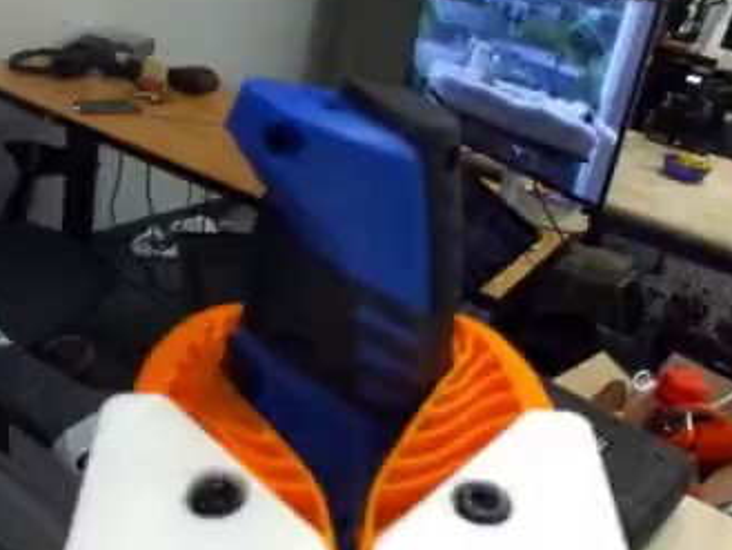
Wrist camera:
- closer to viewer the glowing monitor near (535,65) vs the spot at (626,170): The glowing monitor near (535,65).
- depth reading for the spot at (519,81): 1.4 m.
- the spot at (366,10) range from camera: 3.0 m.
